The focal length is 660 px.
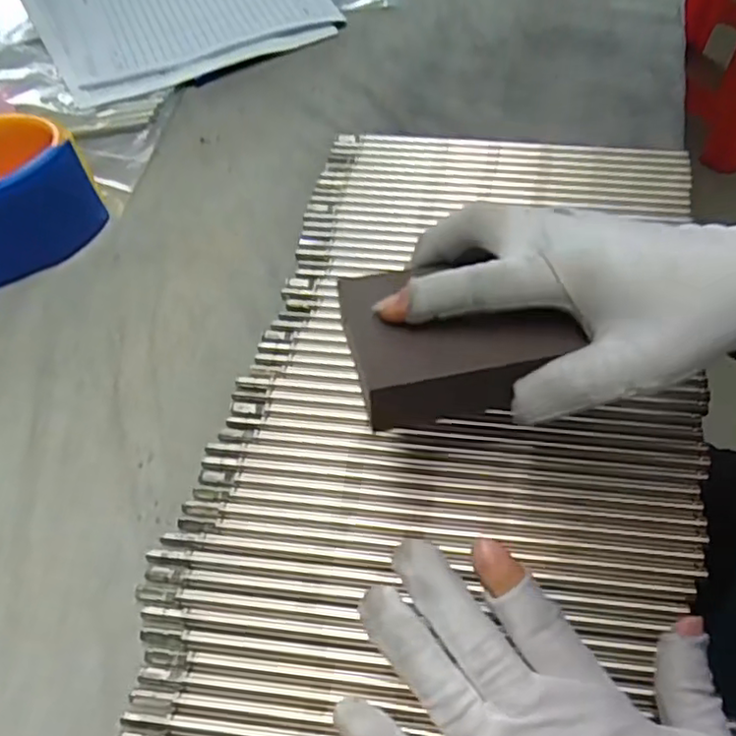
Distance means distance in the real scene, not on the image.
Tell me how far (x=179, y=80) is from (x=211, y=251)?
0.599 feet

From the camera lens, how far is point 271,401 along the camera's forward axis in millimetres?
345

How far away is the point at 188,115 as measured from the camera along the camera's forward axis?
508 millimetres

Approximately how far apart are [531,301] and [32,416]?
0.272 m

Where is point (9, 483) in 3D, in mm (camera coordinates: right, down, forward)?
(-175, 58, 343)

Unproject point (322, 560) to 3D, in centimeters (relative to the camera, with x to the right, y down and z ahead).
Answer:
(-1.9, 8.6, 29.4)

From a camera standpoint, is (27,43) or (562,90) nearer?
(562,90)

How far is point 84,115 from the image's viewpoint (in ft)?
1.671

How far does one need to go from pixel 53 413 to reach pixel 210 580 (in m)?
0.137

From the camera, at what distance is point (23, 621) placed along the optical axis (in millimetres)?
299

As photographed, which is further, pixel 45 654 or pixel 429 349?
pixel 45 654

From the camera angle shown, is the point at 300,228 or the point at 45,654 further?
the point at 300,228

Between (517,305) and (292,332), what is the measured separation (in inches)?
6.34

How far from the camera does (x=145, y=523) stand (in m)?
0.320

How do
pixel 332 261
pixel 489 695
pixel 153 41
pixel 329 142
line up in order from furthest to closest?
pixel 153 41
pixel 329 142
pixel 332 261
pixel 489 695

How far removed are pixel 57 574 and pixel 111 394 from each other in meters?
0.098

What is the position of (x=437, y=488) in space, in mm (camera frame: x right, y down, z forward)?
(34, 57, 308)

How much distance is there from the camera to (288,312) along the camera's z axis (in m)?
0.383

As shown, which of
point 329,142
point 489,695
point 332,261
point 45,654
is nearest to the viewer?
point 489,695

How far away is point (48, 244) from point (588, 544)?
1.169 ft

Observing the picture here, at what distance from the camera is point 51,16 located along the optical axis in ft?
1.901

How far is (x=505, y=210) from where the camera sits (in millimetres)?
266

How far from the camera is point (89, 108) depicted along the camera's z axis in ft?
1.698
